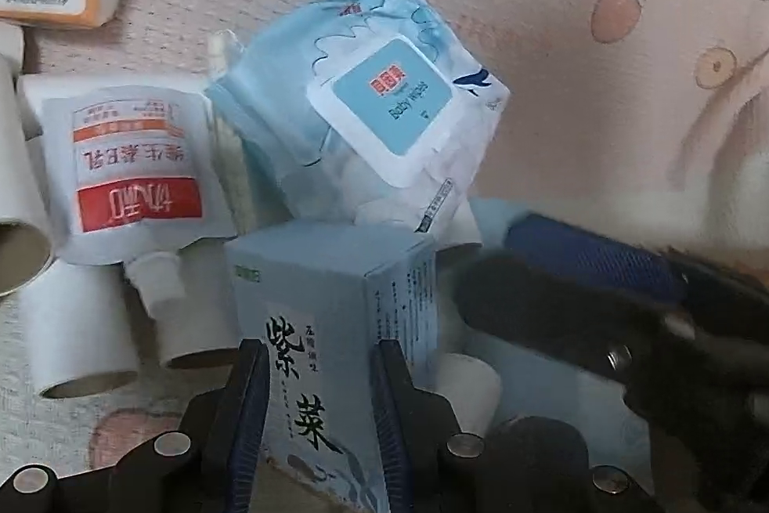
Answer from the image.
Is the pale blue wipes pack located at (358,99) less wide than 5 centimeters? (Y/N)
N
right or left: where does the red label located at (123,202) have to go to get to the pale blue wipes pack?
right
To get to the pale blue wipes pack, does the red label need to travel up or down in the frame?
up
